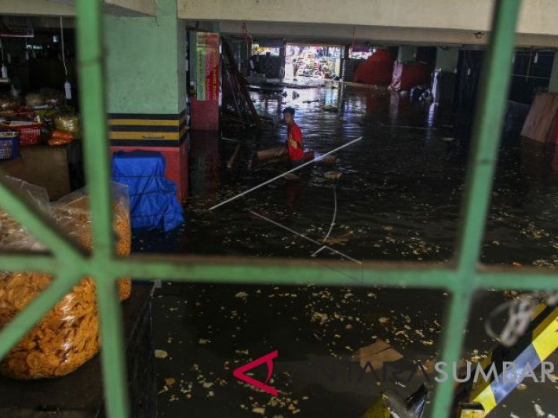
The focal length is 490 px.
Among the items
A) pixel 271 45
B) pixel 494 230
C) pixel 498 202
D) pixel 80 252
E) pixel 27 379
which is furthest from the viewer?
pixel 271 45

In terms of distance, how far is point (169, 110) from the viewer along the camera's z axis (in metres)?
6.62

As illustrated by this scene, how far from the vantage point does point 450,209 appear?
7.24 metres

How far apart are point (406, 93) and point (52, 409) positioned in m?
24.8

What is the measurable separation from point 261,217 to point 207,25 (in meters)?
5.62

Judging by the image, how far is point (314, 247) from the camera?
570 cm

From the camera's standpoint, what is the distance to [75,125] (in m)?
6.69

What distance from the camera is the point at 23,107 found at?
24.7 feet

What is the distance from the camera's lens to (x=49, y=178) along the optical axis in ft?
20.8

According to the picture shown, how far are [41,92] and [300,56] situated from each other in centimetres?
4108

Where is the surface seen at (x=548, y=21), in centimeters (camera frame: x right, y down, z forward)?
(372, -259, 667)

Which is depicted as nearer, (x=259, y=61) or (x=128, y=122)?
(x=128, y=122)

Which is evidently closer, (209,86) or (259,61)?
(209,86)

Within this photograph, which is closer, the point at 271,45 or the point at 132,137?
the point at 132,137

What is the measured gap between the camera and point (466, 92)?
1984cm

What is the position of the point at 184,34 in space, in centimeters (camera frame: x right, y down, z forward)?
(-133, -245, 685)

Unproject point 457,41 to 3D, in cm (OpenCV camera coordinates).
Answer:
(415, -387, 1122)

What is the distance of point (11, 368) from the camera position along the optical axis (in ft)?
6.41

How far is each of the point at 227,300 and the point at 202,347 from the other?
722mm

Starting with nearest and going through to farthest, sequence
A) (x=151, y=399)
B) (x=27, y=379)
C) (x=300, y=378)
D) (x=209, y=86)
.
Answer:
(x=27, y=379) → (x=151, y=399) → (x=300, y=378) → (x=209, y=86)

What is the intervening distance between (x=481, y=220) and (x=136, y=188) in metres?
5.28

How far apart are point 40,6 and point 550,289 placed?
589 centimetres

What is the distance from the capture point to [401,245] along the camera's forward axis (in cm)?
587
